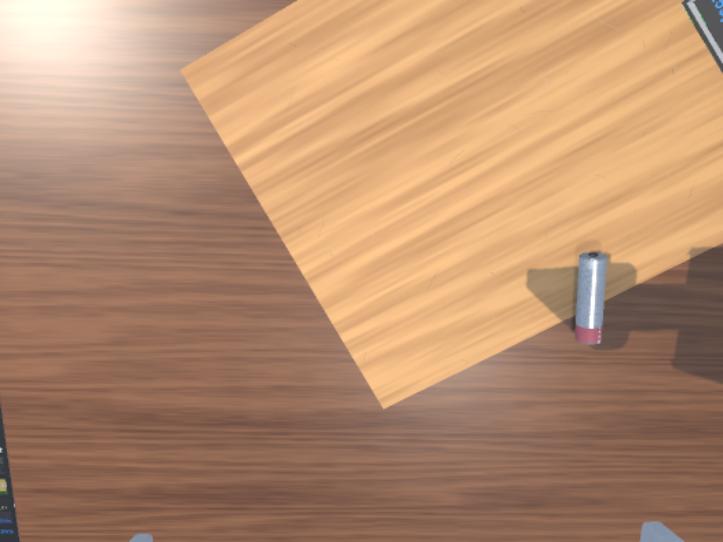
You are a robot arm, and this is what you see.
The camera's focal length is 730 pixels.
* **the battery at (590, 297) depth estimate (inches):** 15.8
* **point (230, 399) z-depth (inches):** 16.8
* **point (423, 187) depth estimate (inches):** 15.4
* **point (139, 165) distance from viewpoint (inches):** 14.9
